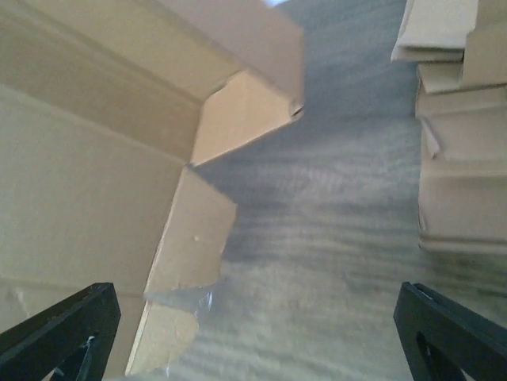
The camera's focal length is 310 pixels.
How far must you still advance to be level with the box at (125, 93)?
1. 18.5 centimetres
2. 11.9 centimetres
2. 11.9 centimetres
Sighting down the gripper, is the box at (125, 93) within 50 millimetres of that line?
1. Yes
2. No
2. No
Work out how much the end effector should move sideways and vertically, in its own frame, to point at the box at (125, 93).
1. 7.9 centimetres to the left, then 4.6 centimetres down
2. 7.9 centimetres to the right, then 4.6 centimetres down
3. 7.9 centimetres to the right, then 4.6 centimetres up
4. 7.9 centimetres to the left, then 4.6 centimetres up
4. 7.9 centimetres to the left, then 4.6 centimetres up
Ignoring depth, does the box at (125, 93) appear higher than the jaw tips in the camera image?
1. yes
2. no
1. yes
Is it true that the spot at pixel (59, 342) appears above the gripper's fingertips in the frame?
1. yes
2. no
2. no
